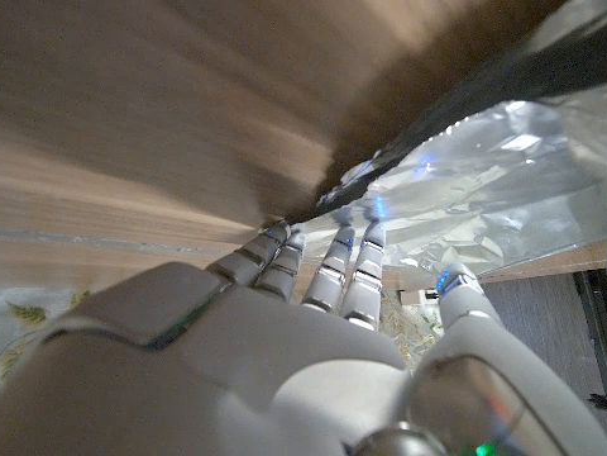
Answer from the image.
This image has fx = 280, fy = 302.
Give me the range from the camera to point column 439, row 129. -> roughly 82 millimetres
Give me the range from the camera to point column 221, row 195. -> roughly 134 millimetres
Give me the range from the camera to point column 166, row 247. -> roughly 211 millimetres
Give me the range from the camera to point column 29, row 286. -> roughly 329 millimetres
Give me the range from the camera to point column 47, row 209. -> roughly 144 millimetres
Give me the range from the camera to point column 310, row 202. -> roughly 141 millimetres
